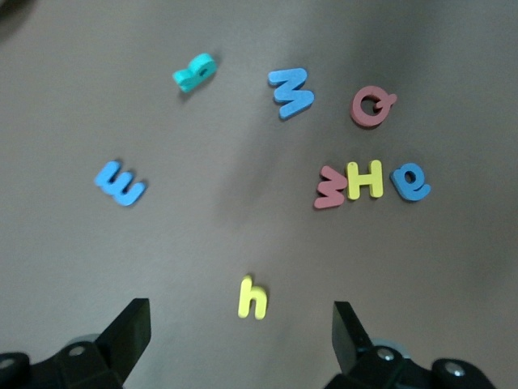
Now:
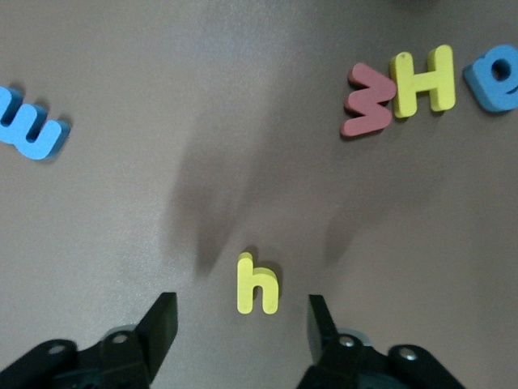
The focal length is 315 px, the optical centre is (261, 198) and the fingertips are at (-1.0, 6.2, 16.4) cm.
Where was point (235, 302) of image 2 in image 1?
[237, 309]
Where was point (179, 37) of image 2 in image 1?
[220, 140]
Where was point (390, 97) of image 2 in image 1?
[343, 187]
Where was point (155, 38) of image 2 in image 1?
[206, 139]
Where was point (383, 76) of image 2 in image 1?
[339, 174]
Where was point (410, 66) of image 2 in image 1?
[356, 170]
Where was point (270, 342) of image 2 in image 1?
[259, 339]
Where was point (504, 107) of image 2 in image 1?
[412, 198]
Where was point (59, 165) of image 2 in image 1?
[136, 210]
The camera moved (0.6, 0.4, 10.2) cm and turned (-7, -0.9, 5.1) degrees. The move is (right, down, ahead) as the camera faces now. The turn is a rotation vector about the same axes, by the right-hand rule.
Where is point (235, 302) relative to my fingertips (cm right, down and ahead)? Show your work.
Match in image 1: (237, 309)
Lens distortion: small
Corrected for the turn = (237, 309) rotated by (7, 0.9, -5.1) degrees = (251, 269)
Shift in y = 269 − 302 = -33 px
Pixels from centre = 269 − 198 = 71 px
Depth = (focal length × move down − pixels from centre × move ahead) / shift = (315 × 0.4 − 71 × 10.2) / (-33) = (126 − 724.2) / (-33) = -598.2 / (-33) = 18.1 cm
Right of the camera = (x − centre x) × depth / focal length = (235 − 261) × 18.1 / 315 = -1.5 cm
Down from the camera = (y − centre y) × depth / focal length = (302 − 198) × 18.1 / 315 = 6.0 cm
Offset = (right, down, depth) − fingertips = (-1.5, 6.0, 18.1) − (-1.0, 6.2, 16.4) = (-0.5, -0.2, 1.7) cm
Between the fingers? no
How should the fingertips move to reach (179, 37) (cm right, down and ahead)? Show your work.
Match in image 1: (220, 140)
Lens distortion: small
Corrected for the turn = (220, 140) rotated by (7, 0.9, -5.1) degrees = (217, 103)
Shift in y = 103 − 37 = 66 px
Pixels from centre = 103 − 198 = -95 px
Depth = (focal length × move down − pixels from centre × move ahead) / shift = (315 × 0.4 − (-95) × 10.2) / 66 = (126 − (-969)) / 66 = 1095 / 66 = 16.6 cm
Right of the camera = (x − centre x) × depth / focal length = (179 − 261) × 16.6 / 315 = -4.3 cm
Down from the camera = (y − centre y) × depth / focal length = (37 − 198) × 16.6 / 315 = -8.5 cm
Offset = (right, down, depth) − fingertips = (-4.3, -8.5, 16.6) − (-1.0, 6.2, 16.4) = (-3.3, -14.7, 0.2) cm
Between the fingers? no
